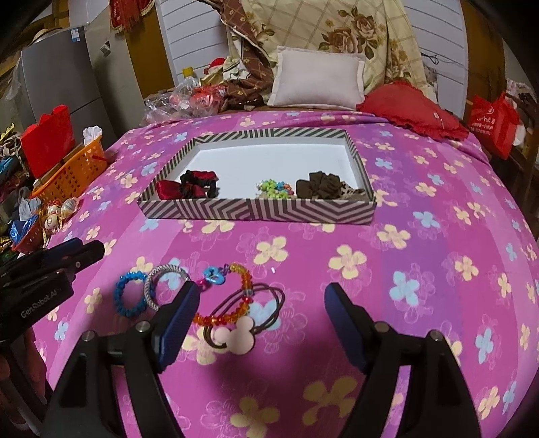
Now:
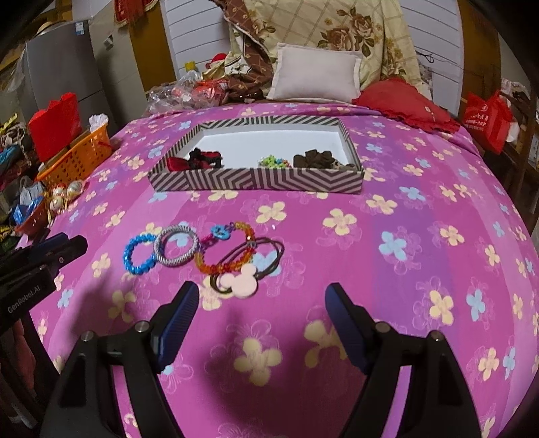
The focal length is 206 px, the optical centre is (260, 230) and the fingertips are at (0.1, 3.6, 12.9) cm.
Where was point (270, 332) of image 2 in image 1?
[267, 390]
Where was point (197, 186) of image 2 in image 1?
[190, 215]
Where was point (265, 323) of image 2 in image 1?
[262, 382]
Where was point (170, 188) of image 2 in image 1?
[161, 215]
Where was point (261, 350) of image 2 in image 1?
[258, 408]
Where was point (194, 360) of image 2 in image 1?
[190, 412]
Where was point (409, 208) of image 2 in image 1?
[423, 238]
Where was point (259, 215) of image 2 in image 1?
[257, 254]
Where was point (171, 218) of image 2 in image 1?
[162, 253]
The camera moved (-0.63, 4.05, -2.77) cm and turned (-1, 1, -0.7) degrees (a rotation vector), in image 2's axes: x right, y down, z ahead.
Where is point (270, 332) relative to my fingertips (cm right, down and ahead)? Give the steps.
Match in image 1: (267, 390)
Lens distortion: too large to triangulate
Depth by eye ≈ 15.7 cm
Right of the camera ≈ 0.8 cm
Down from the camera ≈ 8.5 cm
Offset = (right, down, depth) − fingertips = (0.8, 8.5, 15.7) − (0.1, 3.6, 12.9) = (0.7, 4.9, 2.8) cm
Between the fingers? no
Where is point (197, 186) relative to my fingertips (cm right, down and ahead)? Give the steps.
Match in image 1: (190, 215)
Lens distortion: too large to triangulate
Depth by eye ≈ 29.6 cm
Right of the camera ≈ -9.4 cm
Down from the camera ≈ -6.6 cm
Offset = (right, down, depth) − fingertips = (-9.4, -6.6, 29.6) − (0.1, 3.6, 12.9) = (-9.5, -10.2, 16.7) cm
Between the fingers? no
